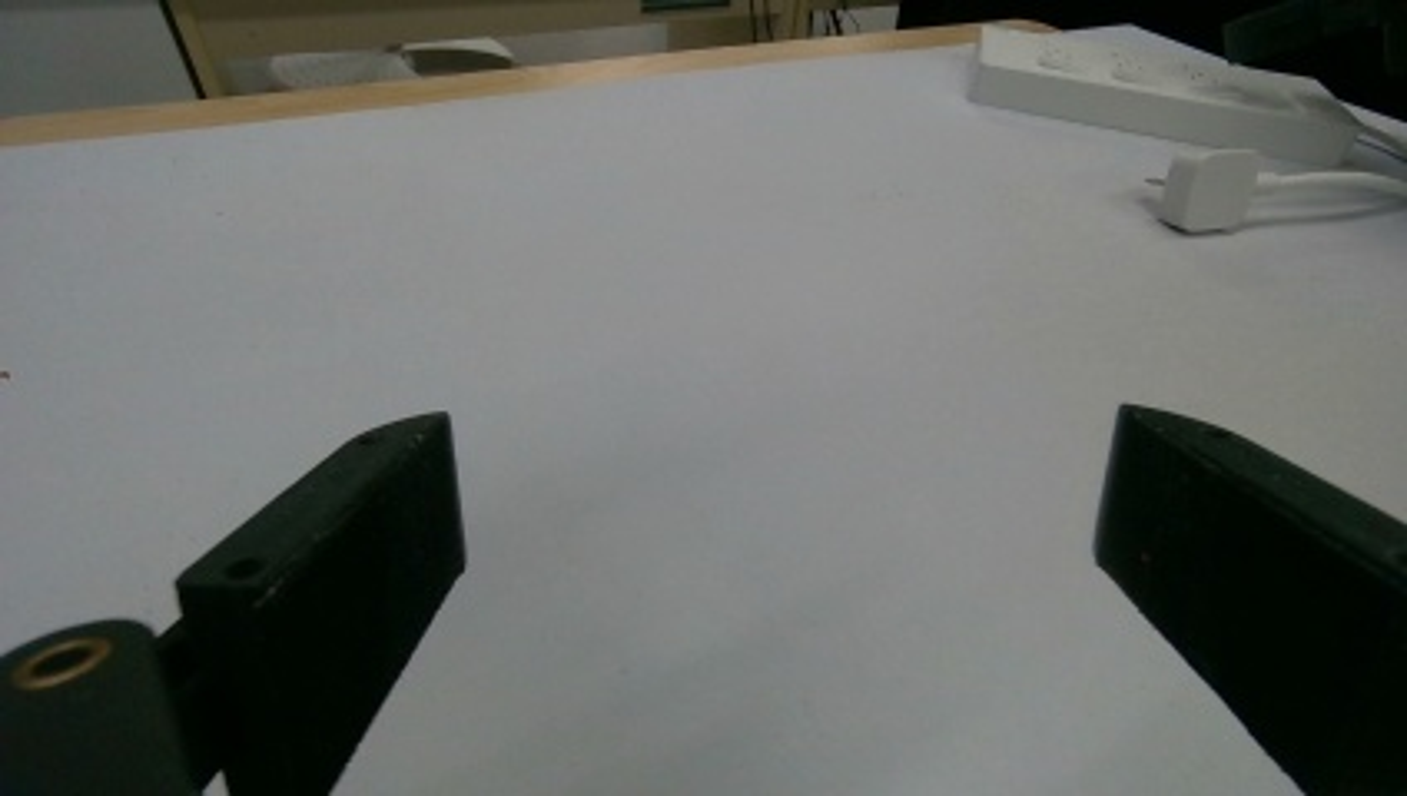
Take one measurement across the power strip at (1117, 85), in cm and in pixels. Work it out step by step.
Physical size ≈ 21.3 cm
Edges: (975, 60), (1357, 128)
Size in the image = √((1357 - 975)² + (128 - 60)²) = 388 px
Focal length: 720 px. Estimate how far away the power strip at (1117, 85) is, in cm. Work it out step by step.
Distance = focal length · physical size / size in the image = 720 · 21.3 / 388 = 39.5 cm
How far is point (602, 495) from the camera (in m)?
0.200
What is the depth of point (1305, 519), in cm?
6.7
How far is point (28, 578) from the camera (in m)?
0.170
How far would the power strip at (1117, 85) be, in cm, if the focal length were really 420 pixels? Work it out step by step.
Distance = focal length · physical size / size in the image = 420 · 21.3 / 388 = 23.1 cm
